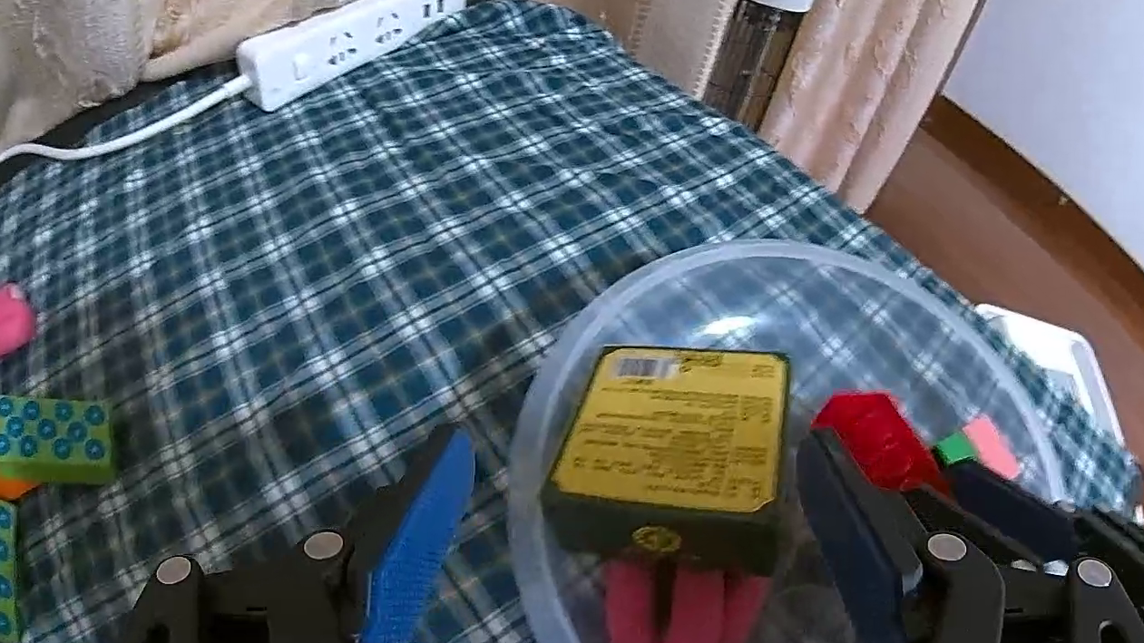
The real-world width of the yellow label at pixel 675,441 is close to 2 inches.
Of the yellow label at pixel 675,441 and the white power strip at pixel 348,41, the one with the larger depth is the white power strip.
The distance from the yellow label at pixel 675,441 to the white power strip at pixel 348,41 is 13 inches.
